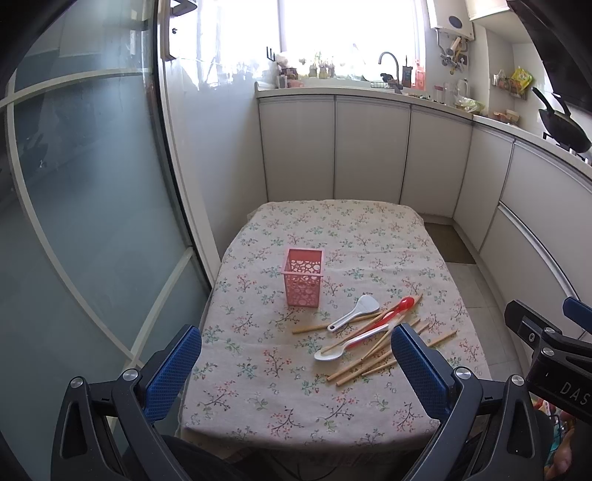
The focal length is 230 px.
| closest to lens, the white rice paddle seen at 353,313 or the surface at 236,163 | white rice paddle seen at 353,313 |
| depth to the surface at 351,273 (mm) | 557 |
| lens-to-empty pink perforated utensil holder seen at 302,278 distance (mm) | 426 |
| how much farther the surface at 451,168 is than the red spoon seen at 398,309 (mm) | 595 |
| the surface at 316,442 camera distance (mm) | 271 |
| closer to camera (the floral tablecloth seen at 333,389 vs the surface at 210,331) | floral tablecloth seen at 333,389 |
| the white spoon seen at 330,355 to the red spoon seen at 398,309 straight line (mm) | 176 |
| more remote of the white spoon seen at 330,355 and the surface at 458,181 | surface at 458,181 |
